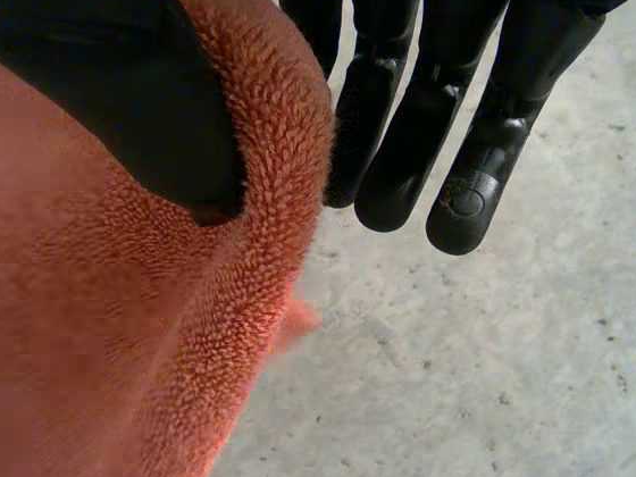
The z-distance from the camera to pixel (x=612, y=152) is six hundred seventy-three millimetres.
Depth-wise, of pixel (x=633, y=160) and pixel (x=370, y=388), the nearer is pixel (x=370, y=388).
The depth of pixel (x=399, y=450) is five hundred twenty-seven millimetres.
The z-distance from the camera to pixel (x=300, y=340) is five hundred forty-five millimetres.
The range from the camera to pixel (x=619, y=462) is five hundred fifty-seven millimetres.
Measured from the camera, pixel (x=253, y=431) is five hundred twelve millimetres away.
